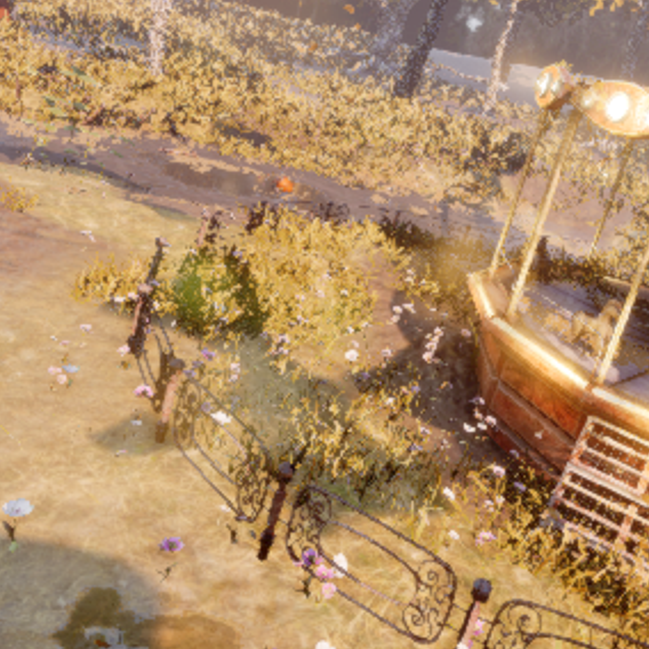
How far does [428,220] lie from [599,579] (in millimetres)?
17219

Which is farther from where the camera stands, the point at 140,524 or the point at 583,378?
the point at 583,378

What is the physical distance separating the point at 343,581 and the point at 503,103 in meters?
70.5

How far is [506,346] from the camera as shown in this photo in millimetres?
10558

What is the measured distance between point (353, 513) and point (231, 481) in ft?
4.84

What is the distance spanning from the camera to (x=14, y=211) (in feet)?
45.6

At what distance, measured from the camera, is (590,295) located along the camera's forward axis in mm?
13784

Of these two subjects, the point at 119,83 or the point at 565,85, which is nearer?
the point at 565,85

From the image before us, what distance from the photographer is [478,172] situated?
29.3 metres

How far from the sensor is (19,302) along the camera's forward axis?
10.8m

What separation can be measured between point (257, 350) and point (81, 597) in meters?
5.06

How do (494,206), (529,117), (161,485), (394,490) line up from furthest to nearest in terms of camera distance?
(529,117) → (494,206) → (394,490) → (161,485)

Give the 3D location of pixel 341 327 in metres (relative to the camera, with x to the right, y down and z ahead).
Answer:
(0.39, 0.00, 12.90)

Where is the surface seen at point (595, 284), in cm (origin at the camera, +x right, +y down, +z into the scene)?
(569, -84, 1455)

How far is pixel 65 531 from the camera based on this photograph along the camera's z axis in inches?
283

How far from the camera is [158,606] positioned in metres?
6.64

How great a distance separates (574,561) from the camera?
833 centimetres

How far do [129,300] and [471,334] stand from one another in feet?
18.9

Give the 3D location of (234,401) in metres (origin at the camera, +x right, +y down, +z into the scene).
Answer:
(-1.00, 0.87, 9.49)

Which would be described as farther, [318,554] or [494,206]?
[494,206]

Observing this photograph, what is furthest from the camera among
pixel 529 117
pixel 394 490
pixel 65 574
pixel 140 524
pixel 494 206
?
pixel 529 117

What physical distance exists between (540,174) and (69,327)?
79.0 ft

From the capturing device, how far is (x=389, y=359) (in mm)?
12522
